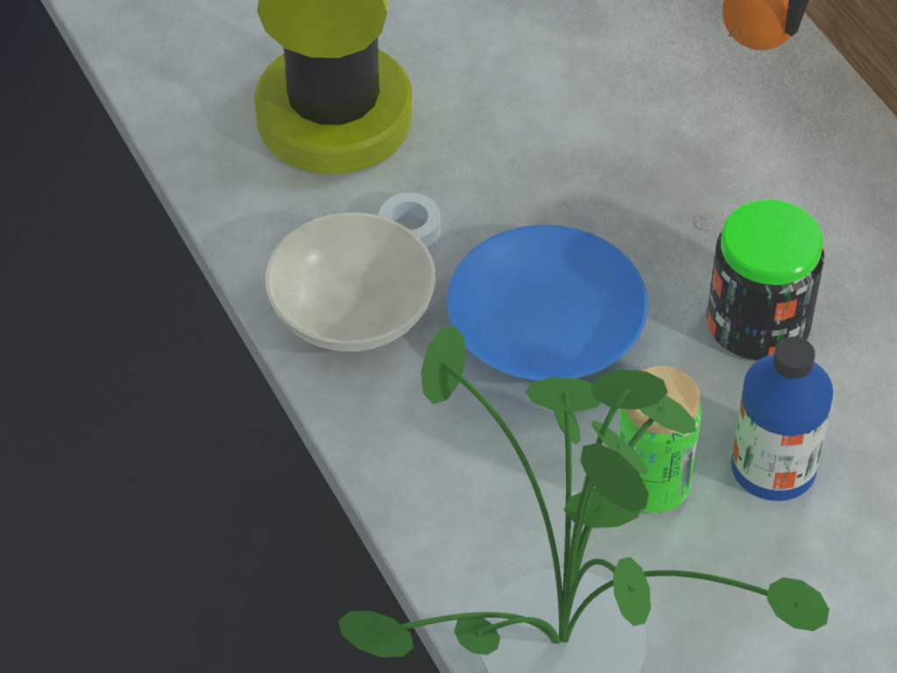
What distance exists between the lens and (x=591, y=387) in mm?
1511

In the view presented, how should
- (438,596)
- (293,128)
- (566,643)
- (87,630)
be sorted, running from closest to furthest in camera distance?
(566,643)
(438,596)
(293,128)
(87,630)

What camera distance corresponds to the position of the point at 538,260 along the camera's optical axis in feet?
6.580

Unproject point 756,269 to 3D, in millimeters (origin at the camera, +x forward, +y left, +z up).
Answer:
(1868, -242, 53)

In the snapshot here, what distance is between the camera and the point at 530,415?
1.919 metres

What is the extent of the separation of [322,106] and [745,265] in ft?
1.352

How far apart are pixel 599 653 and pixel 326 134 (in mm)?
603

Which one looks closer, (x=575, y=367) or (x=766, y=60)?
(x=575, y=367)

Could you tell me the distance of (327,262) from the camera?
200.4 cm

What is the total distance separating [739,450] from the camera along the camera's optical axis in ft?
6.074

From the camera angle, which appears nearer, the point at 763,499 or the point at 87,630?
the point at 763,499

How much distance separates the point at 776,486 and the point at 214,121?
61.8cm

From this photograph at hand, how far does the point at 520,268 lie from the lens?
200.3 cm

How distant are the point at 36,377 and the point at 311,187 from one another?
32.91 inches

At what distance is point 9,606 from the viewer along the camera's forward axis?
2.606 metres

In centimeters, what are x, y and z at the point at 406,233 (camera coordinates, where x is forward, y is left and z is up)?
(198.5, 3.5, 8.6)

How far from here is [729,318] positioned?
192.3 centimetres
